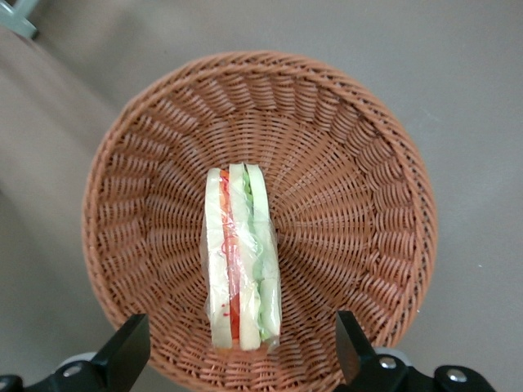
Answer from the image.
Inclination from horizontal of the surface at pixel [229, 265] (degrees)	41 degrees
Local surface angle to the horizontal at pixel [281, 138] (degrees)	6 degrees
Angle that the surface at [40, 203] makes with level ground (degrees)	0 degrees
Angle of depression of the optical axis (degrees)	83 degrees
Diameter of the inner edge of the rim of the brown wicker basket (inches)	10.5 inches
